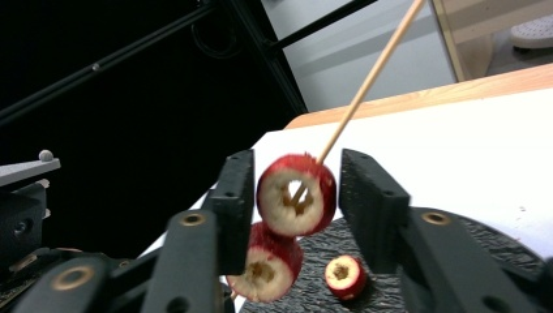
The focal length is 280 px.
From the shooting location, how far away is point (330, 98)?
1834 mm

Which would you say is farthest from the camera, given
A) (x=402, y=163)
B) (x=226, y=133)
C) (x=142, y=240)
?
(x=226, y=133)

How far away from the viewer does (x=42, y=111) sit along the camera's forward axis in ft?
3.28

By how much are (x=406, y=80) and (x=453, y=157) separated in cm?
140.6

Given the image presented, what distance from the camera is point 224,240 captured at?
7.3 cm

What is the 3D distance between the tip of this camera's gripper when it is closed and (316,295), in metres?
0.15

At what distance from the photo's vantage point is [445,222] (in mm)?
67

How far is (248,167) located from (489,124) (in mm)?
292

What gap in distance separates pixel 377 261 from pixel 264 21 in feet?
5.46

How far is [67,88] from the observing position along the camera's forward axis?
1023 mm

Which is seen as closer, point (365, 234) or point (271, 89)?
point (365, 234)

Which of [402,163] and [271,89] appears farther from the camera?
[271,89]

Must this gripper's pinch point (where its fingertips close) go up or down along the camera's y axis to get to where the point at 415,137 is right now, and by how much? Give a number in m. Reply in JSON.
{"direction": "up", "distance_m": 0.028}

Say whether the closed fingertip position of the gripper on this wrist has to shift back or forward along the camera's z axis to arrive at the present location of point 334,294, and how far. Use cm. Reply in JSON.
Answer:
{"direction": "forward", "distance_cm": 8.6}

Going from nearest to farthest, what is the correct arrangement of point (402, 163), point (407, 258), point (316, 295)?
point (407, 258) → point (316, 295) → point (402, 163)

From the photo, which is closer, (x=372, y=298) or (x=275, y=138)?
(x=372, y=298)

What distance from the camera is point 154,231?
126.8 cm

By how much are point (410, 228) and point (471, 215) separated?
0.614ft

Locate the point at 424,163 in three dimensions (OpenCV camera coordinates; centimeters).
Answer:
(15.1, 0.8, 28.7)

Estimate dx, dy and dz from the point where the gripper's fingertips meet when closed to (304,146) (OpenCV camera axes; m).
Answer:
(0.040, -0.022, 0.368)

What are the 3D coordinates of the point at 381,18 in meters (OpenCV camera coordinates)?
(0.527, -0.684, 1.405)

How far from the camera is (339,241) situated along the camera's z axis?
0.785 ft

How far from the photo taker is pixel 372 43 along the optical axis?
1.50 metres

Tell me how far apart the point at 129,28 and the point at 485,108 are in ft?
4.38

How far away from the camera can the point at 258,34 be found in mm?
1490

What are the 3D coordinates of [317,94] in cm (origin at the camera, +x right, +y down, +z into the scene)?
(27.6, -40.6, 187.5)

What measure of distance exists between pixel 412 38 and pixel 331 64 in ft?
1.52
